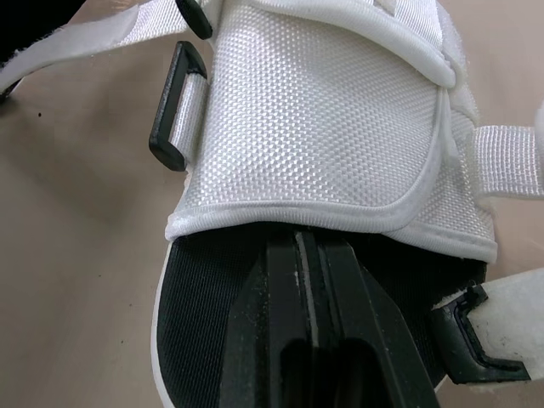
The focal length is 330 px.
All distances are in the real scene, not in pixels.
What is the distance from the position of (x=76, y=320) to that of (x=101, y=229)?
0.03 metres

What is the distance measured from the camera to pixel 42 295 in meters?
0.11

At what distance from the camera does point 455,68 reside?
114 millimetres

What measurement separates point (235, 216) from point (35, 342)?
0.08 metres

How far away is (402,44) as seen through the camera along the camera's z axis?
0.10 meters

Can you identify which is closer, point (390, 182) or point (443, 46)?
point (390, 182)

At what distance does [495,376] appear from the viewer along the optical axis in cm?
7.8

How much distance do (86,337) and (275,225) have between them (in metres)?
0.07

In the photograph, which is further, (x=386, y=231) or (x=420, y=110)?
(x=420, y=110)

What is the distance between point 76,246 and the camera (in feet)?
0.40

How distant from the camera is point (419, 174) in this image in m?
0.10

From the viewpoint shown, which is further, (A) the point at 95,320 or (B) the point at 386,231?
(A) the point at 95,320

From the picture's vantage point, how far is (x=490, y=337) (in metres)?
0.08

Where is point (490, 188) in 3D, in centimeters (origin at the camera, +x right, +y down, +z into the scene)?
(6.4, -0.5, 9.7)

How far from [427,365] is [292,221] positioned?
0.183ft

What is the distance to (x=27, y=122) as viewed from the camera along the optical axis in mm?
154

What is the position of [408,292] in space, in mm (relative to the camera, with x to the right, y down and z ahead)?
(40, 26, 97)

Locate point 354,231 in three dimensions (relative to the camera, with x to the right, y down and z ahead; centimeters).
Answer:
(2.2, 0.8, 9.0)

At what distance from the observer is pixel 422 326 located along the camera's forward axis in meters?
0.09

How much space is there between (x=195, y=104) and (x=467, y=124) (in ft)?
0.30
